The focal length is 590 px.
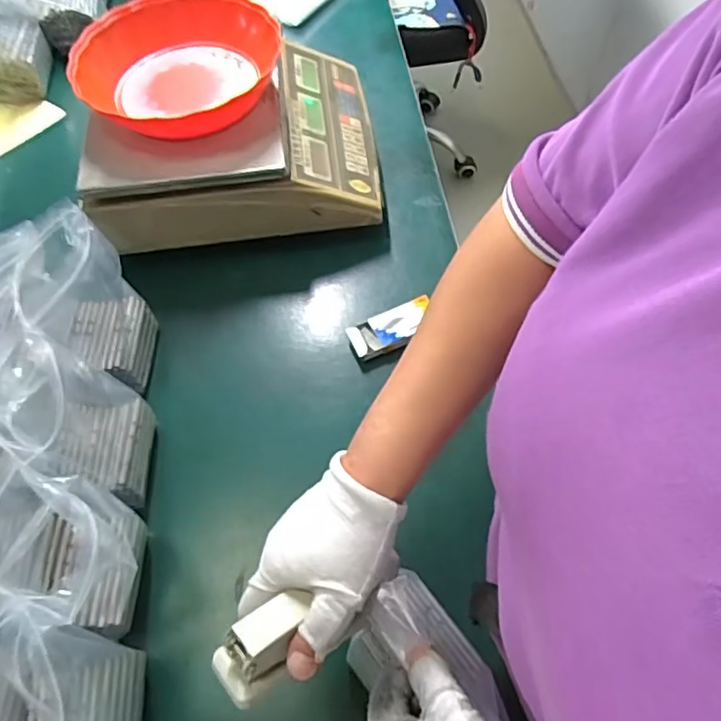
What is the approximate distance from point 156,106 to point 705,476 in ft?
2.058

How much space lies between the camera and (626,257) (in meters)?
0.222

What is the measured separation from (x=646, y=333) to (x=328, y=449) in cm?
38.6

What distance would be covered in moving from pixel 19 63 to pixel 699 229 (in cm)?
88.0

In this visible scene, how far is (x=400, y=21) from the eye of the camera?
127.2 cm

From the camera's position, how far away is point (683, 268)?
0.665 ft

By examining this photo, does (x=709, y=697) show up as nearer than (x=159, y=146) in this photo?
Yes

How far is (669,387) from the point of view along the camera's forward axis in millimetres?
193

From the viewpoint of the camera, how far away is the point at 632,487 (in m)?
0.198

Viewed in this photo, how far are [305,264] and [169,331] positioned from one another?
0.166 meters

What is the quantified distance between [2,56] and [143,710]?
0.788 metres

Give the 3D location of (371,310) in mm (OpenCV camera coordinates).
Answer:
(12, -52, 616)

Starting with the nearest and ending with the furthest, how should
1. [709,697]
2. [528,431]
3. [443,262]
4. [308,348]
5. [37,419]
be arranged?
[709,697] → [528,431] → [37,419] → [308,348] → [443,262]

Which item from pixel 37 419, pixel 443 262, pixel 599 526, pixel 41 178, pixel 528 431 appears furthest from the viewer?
pixel 41 178

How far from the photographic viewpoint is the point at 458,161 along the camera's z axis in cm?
169.6

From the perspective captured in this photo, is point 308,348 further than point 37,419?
Yes

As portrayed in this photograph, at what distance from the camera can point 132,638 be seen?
46.7 cm

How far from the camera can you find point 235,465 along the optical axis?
553 mm

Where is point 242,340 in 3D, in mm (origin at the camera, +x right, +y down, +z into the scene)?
(-121, -20, 608)

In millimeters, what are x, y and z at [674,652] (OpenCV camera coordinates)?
(98, 91, 180)

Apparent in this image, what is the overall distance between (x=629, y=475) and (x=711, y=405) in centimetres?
3.6

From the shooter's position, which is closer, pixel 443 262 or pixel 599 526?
pixel 599 526

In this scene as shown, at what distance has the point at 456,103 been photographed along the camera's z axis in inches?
70.06
